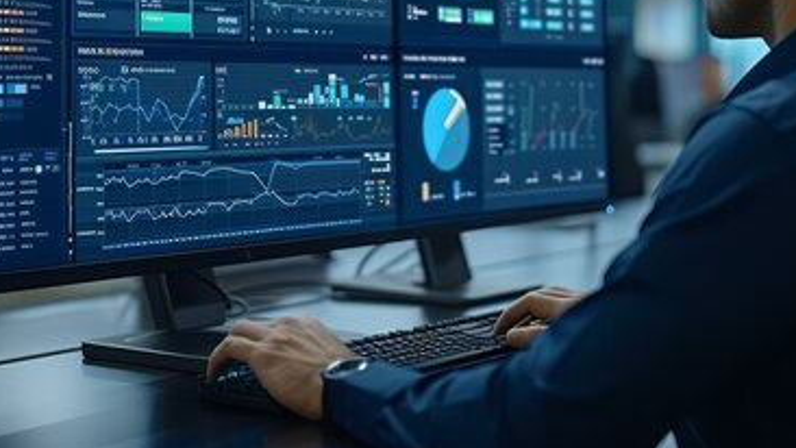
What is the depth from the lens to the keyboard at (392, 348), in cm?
129.1
